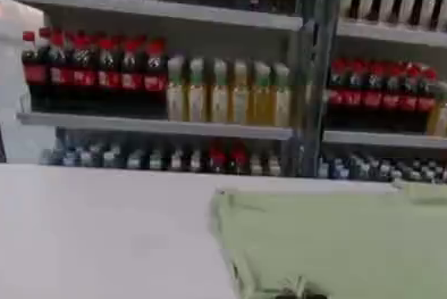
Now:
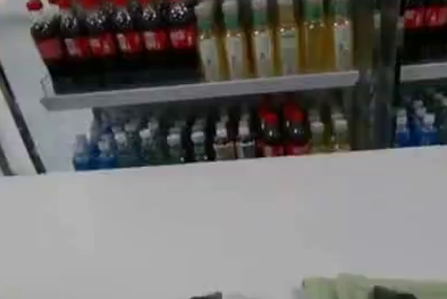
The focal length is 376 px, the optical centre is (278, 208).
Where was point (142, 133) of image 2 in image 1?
[105, 155]
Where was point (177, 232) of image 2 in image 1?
[166, 204]
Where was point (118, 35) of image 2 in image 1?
[100, 72]
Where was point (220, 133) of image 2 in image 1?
[175, 164]
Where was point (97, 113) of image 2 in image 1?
[60, 133]
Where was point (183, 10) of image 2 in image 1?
[158, 62]
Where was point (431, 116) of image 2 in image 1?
[346, 171]
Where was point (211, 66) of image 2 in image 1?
[175, 109]
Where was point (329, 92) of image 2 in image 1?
[269, 144]
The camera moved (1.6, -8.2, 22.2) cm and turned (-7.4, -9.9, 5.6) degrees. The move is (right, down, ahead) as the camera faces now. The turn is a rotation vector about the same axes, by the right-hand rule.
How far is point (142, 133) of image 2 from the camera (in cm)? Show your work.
Same point in image 1: (105, 155)
Lens distortion: small
Corrected for the turn = (105, 155) rotated by (7.4, 9.9, -5.6) degrees = (169, 123)
Parallax in x = 169 - 142 = 27 px
Pixels from centre = 169 - 278 = -109 px
Depth = (focal length · move right - pixels from centre · move ahead) / parallax = (376 · 1.6 - (-109) · 22.2) / 27 = (601.6 - (-2419.8)) / 27 = 3021.4 / 27 = 111.9 cm
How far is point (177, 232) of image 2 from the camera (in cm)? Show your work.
Same point in image 1: (166, 204)
Lens distortion: small
Corrected for the turn = (166, 204) rotated by (7.4, 9.9, -5.6) degrees = (231, 164)
Parallax in y = 164 - 232 = -68 px
Pixels from centre = 164 - 208 = -44 px
Depth = (focal length · move down - pixels from centre · move ahead) / parallax = (376 · (-8.2) - (-44) · 22.2) / (-68) = (-3083.2 - (-976.8)) / (-68) = -2106.4 / (-68) = 31.0 cm
